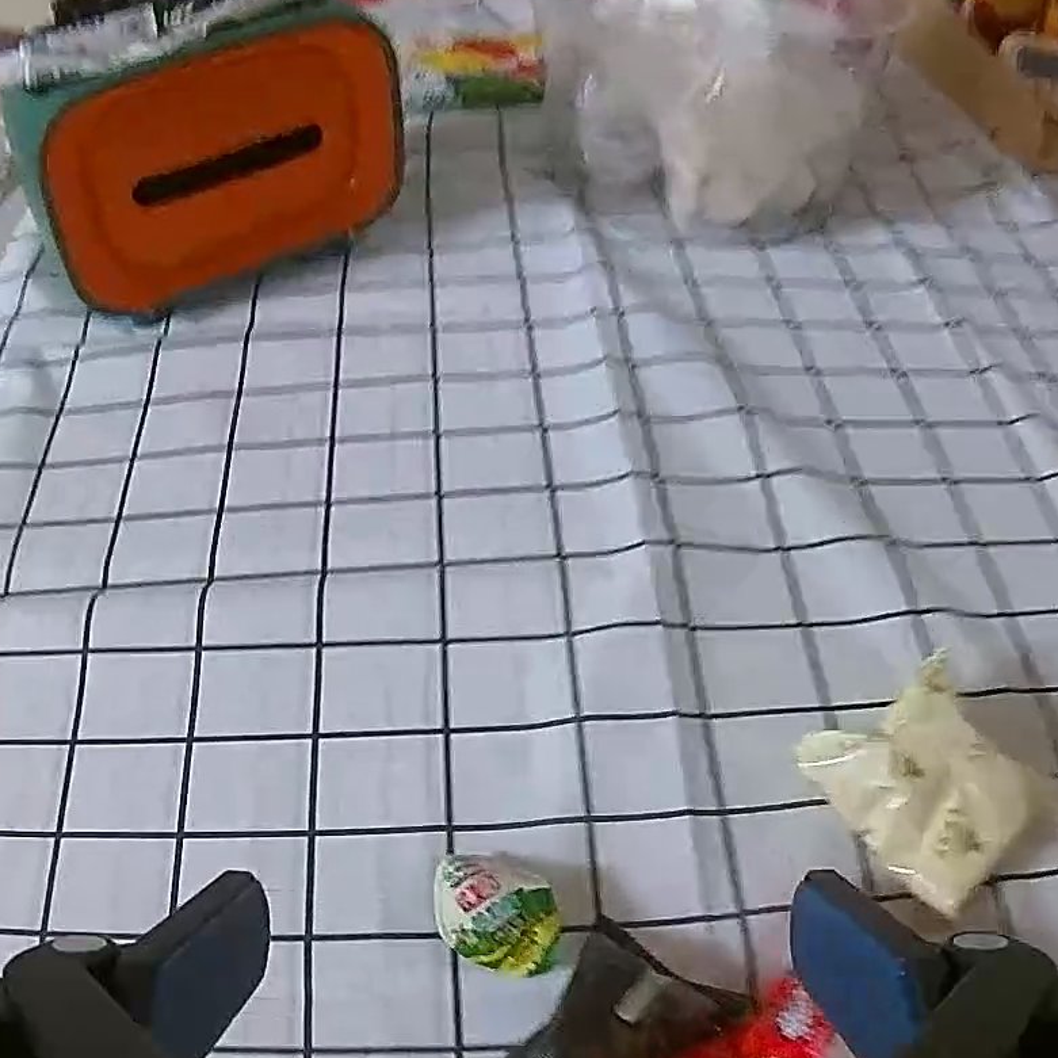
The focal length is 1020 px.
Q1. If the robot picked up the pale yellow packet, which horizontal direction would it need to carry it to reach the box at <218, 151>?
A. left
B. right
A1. A

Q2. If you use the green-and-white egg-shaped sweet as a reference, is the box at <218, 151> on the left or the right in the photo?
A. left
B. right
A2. A

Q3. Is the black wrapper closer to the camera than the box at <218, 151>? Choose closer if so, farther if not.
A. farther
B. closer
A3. B

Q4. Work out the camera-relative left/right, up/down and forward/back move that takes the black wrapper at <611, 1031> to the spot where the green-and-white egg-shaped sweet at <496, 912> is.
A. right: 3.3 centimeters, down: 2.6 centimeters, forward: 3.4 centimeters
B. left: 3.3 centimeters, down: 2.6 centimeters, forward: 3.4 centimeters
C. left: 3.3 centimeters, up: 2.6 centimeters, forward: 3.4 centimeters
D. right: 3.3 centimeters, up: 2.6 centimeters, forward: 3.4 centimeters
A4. C

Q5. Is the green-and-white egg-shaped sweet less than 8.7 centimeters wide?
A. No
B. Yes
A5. B

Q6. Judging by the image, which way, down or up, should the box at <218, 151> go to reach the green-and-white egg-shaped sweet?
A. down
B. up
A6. A

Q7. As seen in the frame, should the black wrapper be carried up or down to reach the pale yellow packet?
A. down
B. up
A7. B

